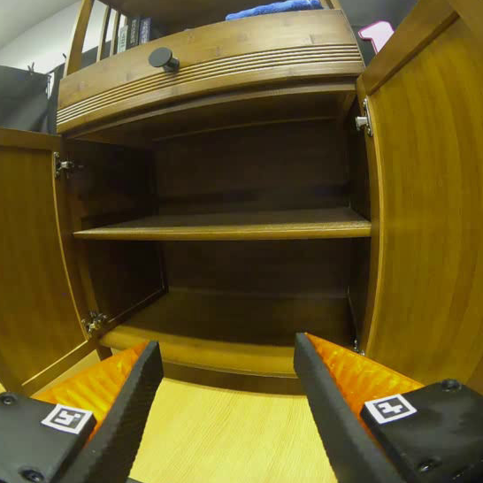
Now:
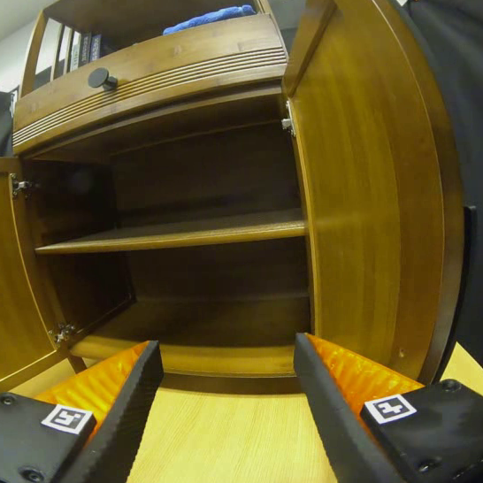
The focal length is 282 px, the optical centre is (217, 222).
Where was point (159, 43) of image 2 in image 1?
[223, 29]
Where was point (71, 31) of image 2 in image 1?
[117, 13]
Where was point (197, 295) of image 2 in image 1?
[233, 289]
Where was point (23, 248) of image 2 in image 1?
[62, 230]
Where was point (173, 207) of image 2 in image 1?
[218, 198]
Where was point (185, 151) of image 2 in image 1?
[234, 142]
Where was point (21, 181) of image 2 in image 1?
[64, 161]
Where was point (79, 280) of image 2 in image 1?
[115, 268]
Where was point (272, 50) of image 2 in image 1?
[345, 46]
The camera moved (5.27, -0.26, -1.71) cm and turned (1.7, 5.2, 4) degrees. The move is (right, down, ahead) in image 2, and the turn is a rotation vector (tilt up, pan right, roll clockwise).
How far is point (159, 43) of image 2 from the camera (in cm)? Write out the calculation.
Same point in image 1: (223, 29)
Lens distortion: too large to triangulate
Estimated depth ≈ 37.7 cm
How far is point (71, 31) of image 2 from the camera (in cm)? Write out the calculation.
Same point in image 1: (117, 13)
Lens distortion: too large to triangulate
Estimated depth ≈ 64.4 cm
